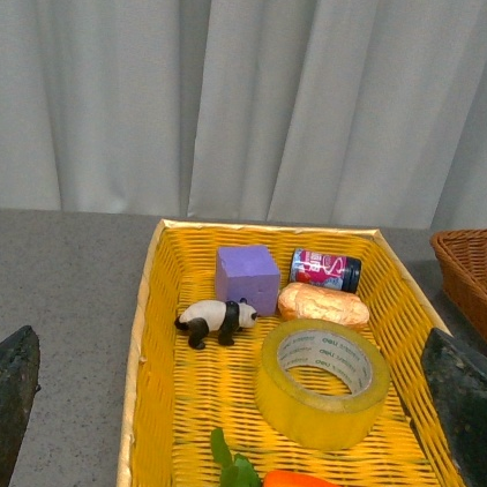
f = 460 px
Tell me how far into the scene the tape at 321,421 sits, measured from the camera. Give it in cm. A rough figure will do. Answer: 37 cm
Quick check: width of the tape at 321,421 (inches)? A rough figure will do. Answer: 4 in
